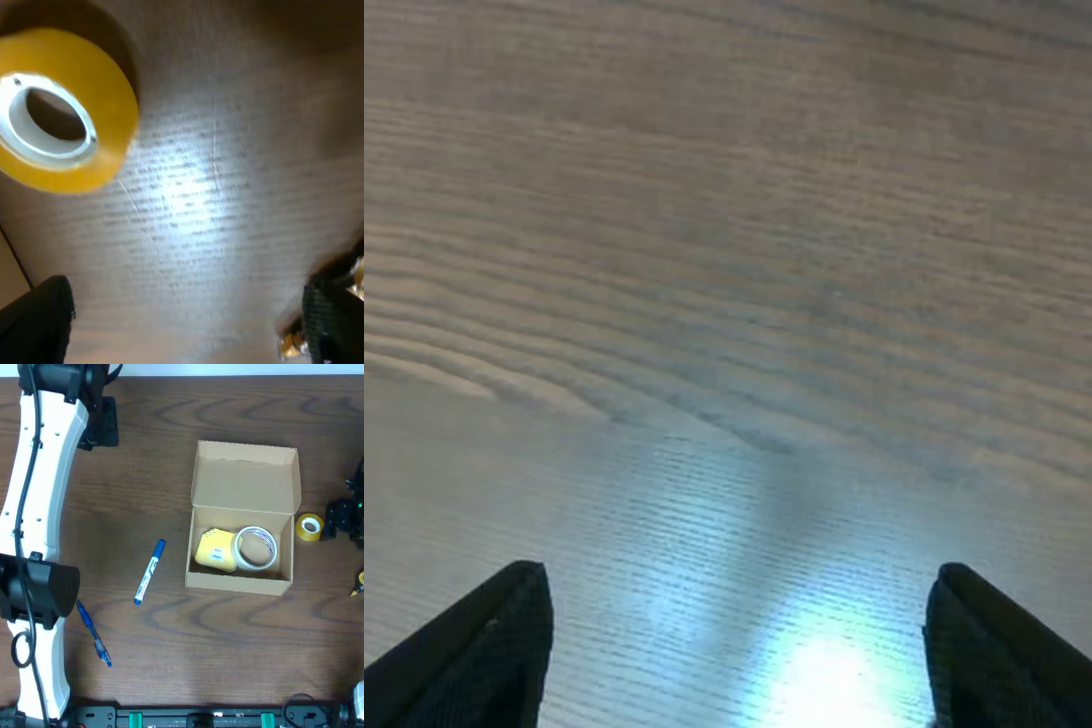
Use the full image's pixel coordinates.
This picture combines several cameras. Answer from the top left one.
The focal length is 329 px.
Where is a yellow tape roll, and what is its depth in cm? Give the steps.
Location: (97, 140)
Opposite edges: (17, 180), (72, 33)
Apparent size = sqrt((72 - 17)**2 + (180 - 33)**2) = 157 px
True size ~ 5.5 cm
Depth = focal length * true size / apparent size = 329 * 5.5 / 157 = 11.5 cm
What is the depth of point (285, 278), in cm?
15.4
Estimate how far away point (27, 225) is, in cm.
15.7
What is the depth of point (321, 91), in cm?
10.9
